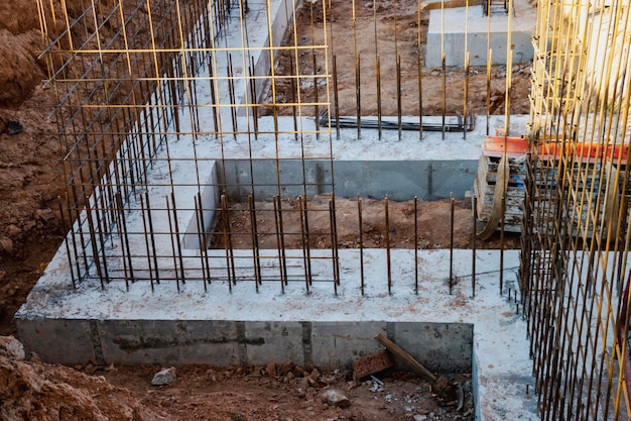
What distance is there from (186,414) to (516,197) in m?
3.14

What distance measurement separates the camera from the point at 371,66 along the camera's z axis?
38.4 ft

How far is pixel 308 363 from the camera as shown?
19.7 feet

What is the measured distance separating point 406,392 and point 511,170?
6.74 feet

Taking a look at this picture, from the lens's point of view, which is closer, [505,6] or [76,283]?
[76,283]

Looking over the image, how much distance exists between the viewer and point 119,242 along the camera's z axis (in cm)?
682

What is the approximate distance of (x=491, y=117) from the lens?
860 cm

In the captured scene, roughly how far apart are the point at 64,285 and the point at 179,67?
4.32 meters

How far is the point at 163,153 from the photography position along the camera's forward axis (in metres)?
8.22

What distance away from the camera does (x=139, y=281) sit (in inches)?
251

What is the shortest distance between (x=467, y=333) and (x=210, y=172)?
3.20 metres

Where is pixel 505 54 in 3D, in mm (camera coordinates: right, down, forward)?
(2458, -2021, 11320)

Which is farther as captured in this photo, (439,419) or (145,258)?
(145,258)

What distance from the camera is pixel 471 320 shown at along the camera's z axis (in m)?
5.72

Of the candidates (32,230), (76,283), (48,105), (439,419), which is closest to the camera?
(439,419)

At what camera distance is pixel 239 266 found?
6.46 meters

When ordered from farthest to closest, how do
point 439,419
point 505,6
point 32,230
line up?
point 505,6 > point 32,230 > point 439,419

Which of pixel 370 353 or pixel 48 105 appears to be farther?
pixel 48 105

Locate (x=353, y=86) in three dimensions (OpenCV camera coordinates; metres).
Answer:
(0.47, -1.56, 10.98)

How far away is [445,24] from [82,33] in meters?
4.71

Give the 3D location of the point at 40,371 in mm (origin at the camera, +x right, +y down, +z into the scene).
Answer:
(-1455, 849, 4637)

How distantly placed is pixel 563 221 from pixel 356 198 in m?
3.81

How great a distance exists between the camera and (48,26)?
10.7m
